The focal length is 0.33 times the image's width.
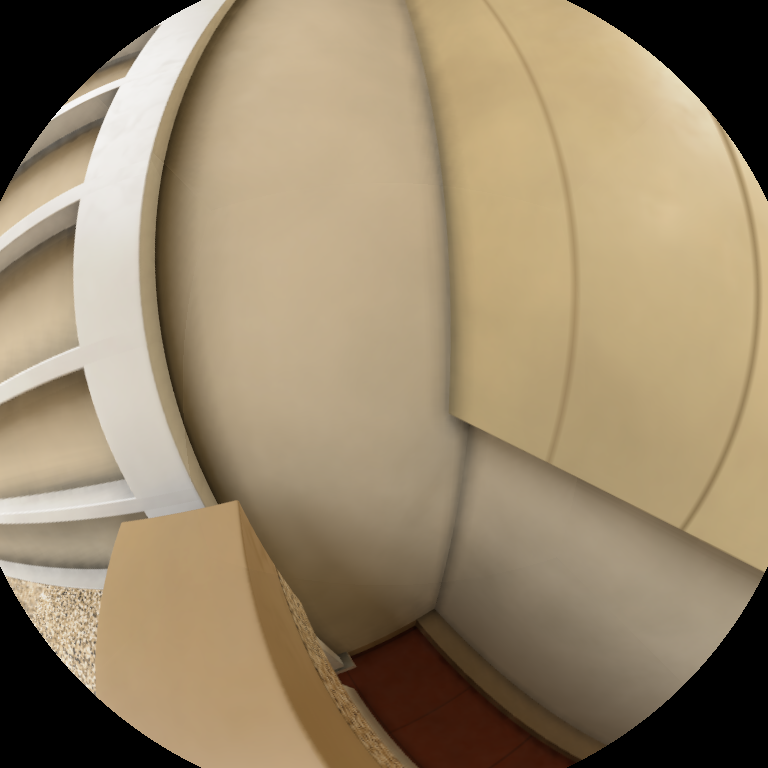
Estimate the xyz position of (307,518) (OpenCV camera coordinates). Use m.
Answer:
(-0.101, 0.177, 0.295)

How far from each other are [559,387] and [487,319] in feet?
0.374

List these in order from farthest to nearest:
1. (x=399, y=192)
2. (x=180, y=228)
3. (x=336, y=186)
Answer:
(x=399, y=192), (x=336, y=186), (x=180, y=228)

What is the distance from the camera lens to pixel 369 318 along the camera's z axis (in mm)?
270

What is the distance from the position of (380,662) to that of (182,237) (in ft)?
3.797

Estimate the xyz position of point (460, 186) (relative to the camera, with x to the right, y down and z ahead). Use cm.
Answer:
(9.6, -24.8, 24.5)

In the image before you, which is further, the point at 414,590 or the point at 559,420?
the point at 414,590

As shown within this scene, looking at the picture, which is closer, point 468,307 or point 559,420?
point 559,420

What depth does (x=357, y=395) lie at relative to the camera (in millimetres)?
288

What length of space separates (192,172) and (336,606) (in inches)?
28.05

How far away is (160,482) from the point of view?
0.150 meters

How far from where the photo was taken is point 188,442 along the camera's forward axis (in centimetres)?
18.8

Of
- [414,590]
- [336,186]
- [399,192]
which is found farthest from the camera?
[414,590]

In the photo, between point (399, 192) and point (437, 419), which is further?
point (437, 419)

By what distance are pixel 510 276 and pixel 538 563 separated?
0.433 m

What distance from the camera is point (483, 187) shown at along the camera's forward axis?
21.9 cm

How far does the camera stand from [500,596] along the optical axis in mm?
376

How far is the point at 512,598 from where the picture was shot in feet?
1.134

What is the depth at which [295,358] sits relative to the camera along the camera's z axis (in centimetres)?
24.1

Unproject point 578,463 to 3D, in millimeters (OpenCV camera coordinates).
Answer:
(198, 81, 199)

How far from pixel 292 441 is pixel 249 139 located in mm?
329

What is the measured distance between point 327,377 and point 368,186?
0.219 m

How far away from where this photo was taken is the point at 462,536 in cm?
47.1
